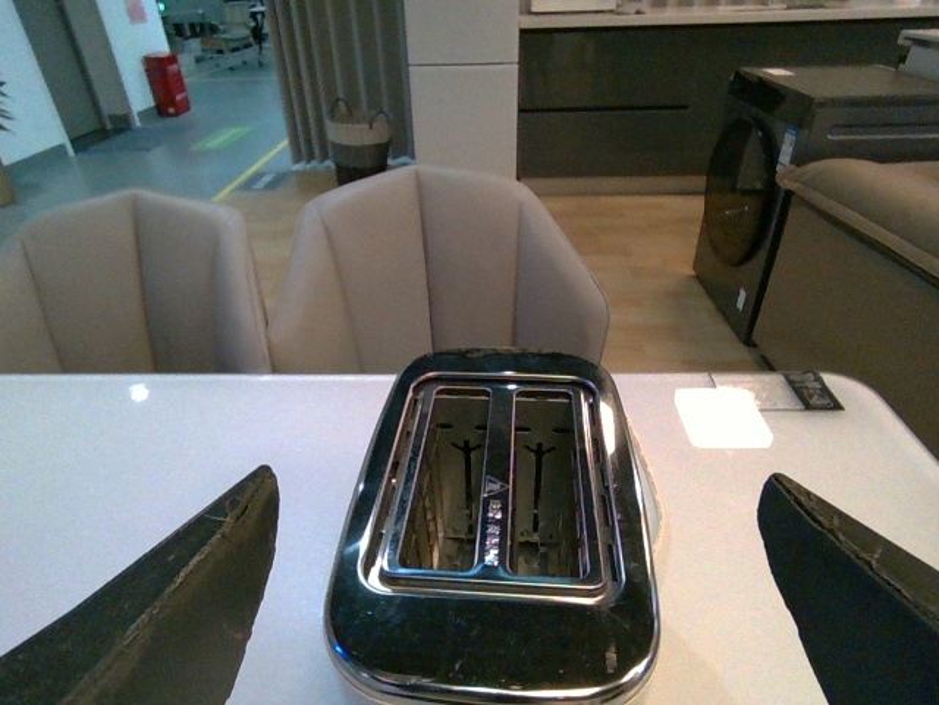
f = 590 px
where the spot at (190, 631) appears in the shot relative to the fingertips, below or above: below
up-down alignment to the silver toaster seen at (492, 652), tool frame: 15 centimetres down
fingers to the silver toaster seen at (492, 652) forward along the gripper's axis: 7 centimetres
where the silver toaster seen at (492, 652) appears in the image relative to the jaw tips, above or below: below
